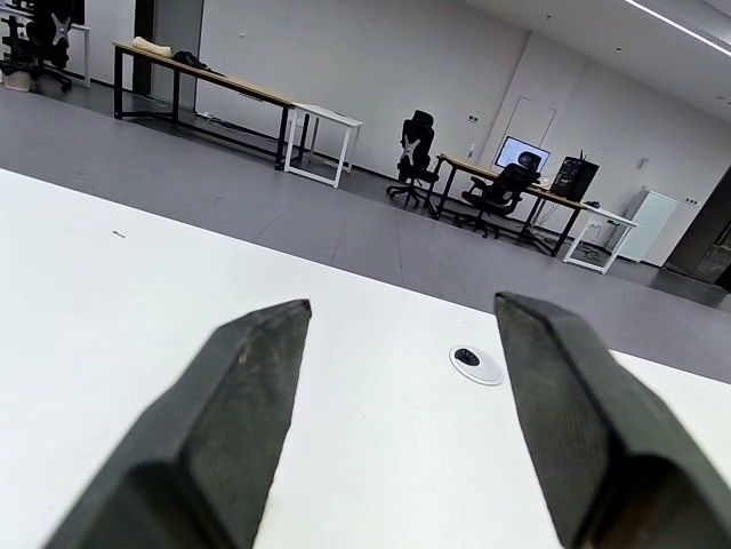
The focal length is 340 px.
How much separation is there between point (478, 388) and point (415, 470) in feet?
0.452

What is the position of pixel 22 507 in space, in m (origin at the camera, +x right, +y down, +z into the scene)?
(-0.166, 0.098, 0.153)

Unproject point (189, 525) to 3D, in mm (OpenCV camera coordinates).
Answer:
(-31, 36, 54)

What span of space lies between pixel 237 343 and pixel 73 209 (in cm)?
48.2

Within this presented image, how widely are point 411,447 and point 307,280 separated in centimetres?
24.9

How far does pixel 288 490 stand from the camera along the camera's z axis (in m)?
0.203

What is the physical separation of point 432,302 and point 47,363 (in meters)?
0.400

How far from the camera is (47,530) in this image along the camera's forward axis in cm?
15.0

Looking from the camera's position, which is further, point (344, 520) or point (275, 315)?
point (344, 520)

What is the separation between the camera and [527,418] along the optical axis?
3.12 inches

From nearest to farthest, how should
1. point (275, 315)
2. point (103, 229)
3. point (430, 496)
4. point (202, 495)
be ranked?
point (202, 495)
point (275, 315)
point (430, 496)
point (103, 229)

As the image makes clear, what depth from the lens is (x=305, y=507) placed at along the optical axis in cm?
19.8

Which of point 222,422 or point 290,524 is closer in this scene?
point 222,422

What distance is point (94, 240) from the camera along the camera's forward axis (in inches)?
14.24

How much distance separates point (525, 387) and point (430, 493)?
0.624 ft

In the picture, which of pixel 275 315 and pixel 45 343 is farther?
pixel 45 343

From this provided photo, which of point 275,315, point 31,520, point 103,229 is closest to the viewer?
point 275,315

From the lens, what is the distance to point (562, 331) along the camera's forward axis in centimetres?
6.9

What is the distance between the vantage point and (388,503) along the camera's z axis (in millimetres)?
216

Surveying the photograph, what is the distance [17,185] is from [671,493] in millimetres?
612

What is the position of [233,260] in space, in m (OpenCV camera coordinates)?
(-0.187, -0.040, 0.422)

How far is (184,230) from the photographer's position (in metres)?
0.446

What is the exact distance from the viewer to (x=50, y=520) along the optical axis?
153mm
